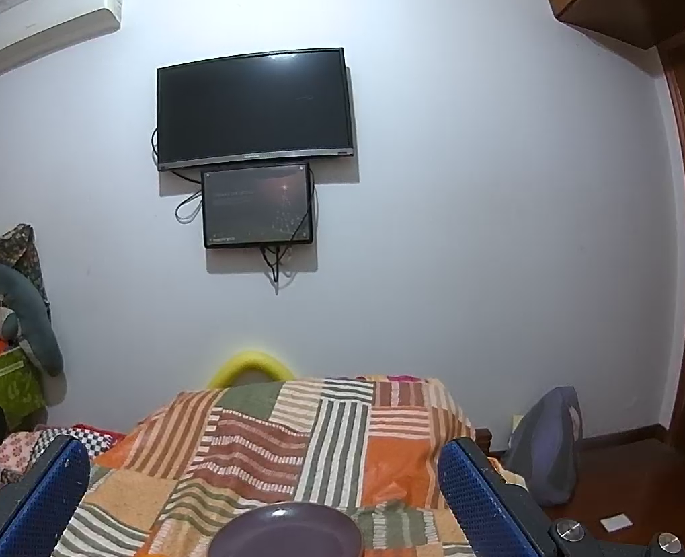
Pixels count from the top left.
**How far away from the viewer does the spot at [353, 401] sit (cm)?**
82.6 centimetres

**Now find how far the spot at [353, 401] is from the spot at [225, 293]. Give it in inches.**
33.5 inches

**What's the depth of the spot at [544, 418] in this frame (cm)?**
140.4 centimetres

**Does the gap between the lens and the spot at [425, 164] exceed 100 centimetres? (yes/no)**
yes

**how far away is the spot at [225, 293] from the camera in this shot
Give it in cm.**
151.1 centimetres

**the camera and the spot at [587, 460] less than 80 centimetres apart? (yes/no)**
no

